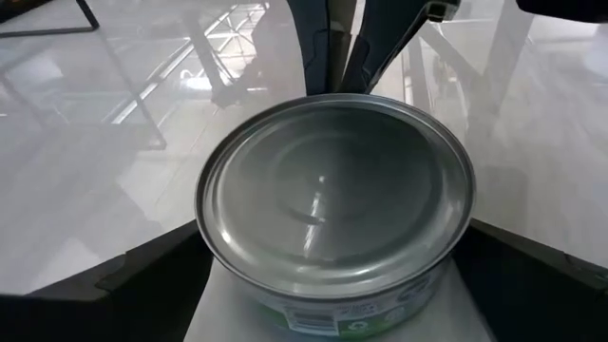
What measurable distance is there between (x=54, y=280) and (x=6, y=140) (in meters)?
0.144

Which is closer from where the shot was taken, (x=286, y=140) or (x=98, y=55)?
(x=286, y=140)

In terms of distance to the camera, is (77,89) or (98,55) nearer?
(77,89)

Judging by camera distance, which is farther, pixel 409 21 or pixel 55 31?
pixel 55 31

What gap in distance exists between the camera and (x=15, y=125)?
0.214 m

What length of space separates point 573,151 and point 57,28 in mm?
521

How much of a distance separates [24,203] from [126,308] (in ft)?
0.471

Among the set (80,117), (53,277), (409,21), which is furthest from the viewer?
(80,117)

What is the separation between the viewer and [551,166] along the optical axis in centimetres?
13.0

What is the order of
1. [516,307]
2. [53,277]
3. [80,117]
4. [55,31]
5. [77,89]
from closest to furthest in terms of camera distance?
[516,307], [53,277], [80,117], [77,89], [55,31]

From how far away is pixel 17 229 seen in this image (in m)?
0.143

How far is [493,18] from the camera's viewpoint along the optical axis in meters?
0.243

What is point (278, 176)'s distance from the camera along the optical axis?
0.099 metres

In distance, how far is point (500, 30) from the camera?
226mm

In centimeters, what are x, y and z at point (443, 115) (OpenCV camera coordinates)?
(7.3, -3.2, 16.4)

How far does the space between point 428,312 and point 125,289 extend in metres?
0.085

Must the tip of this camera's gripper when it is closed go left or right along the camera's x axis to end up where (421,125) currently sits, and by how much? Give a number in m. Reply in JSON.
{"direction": "right", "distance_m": 0.027}

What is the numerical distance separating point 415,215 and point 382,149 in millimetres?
26

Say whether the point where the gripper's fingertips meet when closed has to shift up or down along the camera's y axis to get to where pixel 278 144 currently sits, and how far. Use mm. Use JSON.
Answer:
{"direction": "up", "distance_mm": 29}

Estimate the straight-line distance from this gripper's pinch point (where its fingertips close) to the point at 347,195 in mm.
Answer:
21

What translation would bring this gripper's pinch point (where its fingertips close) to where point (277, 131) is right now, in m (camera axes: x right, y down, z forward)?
(-0.020, -0.034, 0.000)

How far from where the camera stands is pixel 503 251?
80 mm

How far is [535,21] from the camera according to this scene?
22.9 cm

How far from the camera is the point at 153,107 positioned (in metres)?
0.209

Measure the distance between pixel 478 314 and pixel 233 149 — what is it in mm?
94

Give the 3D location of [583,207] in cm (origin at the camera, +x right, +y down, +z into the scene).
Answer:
(10.4, 1.2, 11.5)

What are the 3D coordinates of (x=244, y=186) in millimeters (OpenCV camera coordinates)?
(-19, 4, 96)
